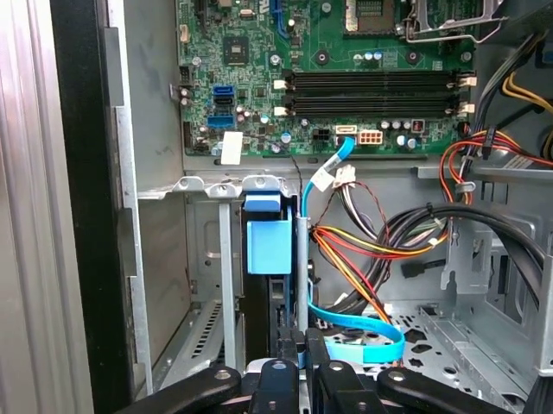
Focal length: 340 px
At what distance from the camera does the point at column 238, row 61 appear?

Estimated at 28.4 cm.

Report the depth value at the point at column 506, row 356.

24.2 cm or so.

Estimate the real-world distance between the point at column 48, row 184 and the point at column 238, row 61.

21.3 cm

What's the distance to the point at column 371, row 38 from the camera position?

27.9 cm.

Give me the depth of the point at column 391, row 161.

30.4 cm, roughly.

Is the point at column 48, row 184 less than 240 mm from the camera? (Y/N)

N

